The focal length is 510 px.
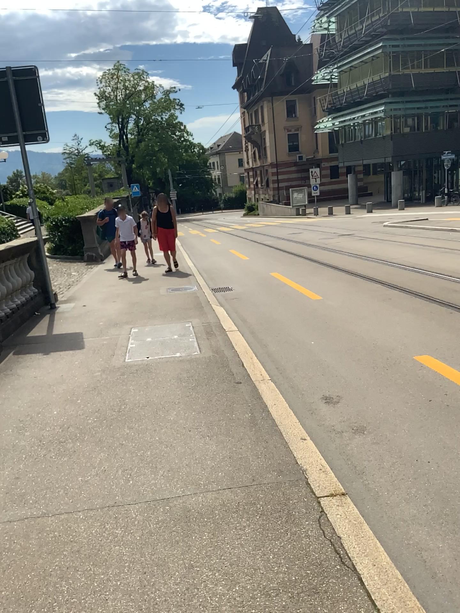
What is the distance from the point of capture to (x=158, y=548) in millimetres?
2191

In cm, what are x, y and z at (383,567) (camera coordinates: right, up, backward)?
(60, -105, -201)

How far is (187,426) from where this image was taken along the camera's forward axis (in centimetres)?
338

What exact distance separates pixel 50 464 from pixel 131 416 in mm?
721

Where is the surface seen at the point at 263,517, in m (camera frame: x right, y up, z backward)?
(0.16, -1.00, -2.34)

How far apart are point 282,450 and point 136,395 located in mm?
1494

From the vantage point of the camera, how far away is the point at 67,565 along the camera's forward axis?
2137 millimetres

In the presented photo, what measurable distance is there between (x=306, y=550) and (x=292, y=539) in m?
0.09

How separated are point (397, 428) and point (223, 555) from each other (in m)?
1.64

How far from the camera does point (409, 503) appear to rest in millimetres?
2492

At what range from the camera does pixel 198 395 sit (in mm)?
3912

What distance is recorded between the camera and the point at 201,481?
269 cm

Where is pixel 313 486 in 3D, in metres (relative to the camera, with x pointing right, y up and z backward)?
(0.42, -0.93, -2.56)

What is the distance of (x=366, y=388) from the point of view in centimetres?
402

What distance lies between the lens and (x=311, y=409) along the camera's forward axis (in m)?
3.74

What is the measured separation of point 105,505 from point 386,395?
2248 mm

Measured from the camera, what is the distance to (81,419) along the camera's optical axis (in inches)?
143
